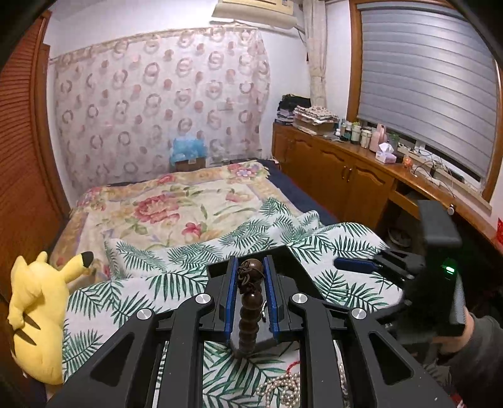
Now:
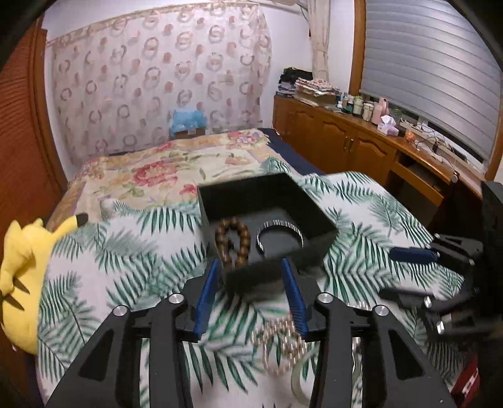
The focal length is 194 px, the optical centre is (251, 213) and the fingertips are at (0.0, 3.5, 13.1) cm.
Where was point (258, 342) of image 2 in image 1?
[262, 393]
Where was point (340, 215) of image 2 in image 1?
[336, 277]
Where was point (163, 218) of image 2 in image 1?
[174, 285]
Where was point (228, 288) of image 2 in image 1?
[237, 353]
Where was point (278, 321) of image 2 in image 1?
[278, 378]
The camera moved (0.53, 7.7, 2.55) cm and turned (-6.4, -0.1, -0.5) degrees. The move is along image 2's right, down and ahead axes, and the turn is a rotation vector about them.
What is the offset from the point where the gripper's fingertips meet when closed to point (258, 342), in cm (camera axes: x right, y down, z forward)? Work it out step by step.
Match in image 1: (262, 393)
Lens distortion: too large to triangulate
Estimated depth ≈ 15.5 cm
Right of the camera ≈ 0.7 cm
Down from the camera ≈ 12.3 cm
From the fingertips = (right, down, depth) - fingertips = (0.7, 12.3, 15.5) - (0.0, 3.5, 13.1) = (0.7, 8.8, 2.4) cm
If I closed now, would that point be between the fingertips? no
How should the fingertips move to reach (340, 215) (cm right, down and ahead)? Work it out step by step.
Match in image 1: (336, 277)
Lens distortion: too large to triangulate
Estimated depth ≈ 29.7 cm
Right of the camera ≈ 14.8 cm
Down from the camera ≈ 0.2 cm
From the fingertips = (right, down, depth) - fingertips = (14.8, 0.2, 29.7) - (0.0, 3.5, 13.1) = (14.8, -3.3, 16.6) cm
If I closed now, would that point be between the fingertips? no
